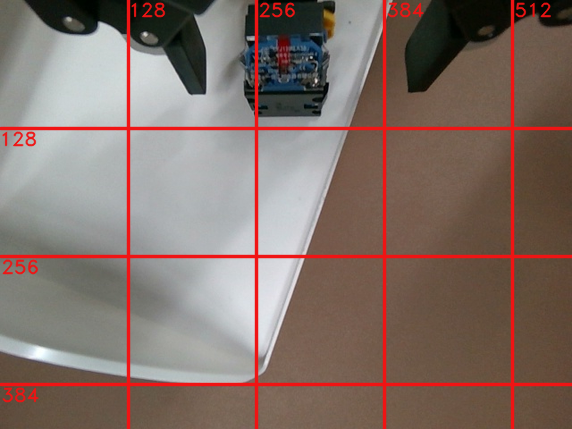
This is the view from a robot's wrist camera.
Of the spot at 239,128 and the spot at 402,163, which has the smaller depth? the spot at 239,128
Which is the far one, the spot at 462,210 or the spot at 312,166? the spot at 462,210
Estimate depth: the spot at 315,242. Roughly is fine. about 12 inches
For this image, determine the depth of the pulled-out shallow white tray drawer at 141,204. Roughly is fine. about 7 inches
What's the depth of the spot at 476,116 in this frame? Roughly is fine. about 12 inches
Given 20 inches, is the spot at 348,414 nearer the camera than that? yes
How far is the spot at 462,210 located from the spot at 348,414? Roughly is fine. about 8 inches
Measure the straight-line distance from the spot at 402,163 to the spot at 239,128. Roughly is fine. about 7 inches
